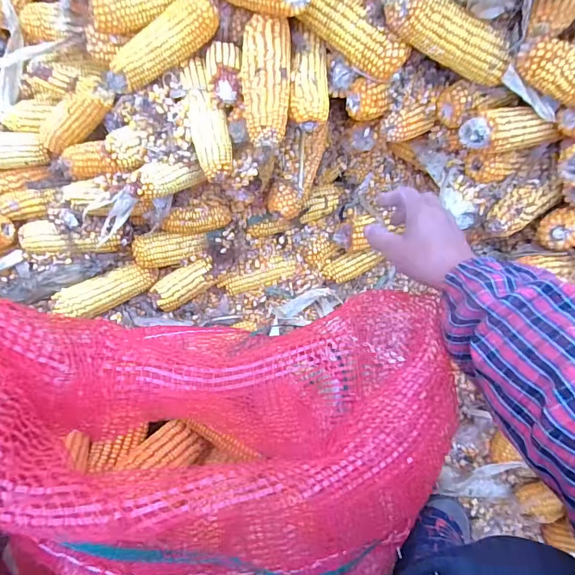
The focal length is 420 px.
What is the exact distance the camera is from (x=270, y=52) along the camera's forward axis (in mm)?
455

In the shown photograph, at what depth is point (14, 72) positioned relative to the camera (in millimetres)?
619

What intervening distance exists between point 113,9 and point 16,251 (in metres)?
0.34

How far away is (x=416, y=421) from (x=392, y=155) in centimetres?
44.7

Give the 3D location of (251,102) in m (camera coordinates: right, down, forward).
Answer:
(-0.039, -0.195, 0.450)

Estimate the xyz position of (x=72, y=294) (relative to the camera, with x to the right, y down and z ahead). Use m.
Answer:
(-0.317, 0.010, 0.596)

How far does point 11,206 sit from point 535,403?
65.8cm

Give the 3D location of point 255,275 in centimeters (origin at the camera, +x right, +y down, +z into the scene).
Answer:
(-5.1, -1.7, 64.2)

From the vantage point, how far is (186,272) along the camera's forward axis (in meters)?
0.61

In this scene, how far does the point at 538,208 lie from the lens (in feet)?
1.83

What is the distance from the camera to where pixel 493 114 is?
49.5cm

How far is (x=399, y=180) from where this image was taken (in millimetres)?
647

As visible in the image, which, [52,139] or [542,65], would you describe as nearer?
[542,65]

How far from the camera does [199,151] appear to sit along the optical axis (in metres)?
0.49

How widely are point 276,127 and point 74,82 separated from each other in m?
0.26

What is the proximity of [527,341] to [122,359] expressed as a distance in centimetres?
28.9

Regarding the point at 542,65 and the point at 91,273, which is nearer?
the point at 542,65

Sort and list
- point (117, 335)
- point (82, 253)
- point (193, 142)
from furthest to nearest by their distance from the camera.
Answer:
point (82, 253) → point (193, 142) → point (117, 335)

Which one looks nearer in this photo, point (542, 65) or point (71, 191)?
point (542, 65)

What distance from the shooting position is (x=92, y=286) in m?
0.60

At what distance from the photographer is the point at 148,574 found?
0.27 m

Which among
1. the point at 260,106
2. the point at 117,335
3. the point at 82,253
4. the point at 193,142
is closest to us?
the point at 117,335

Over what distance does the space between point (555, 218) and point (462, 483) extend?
1.215 feet
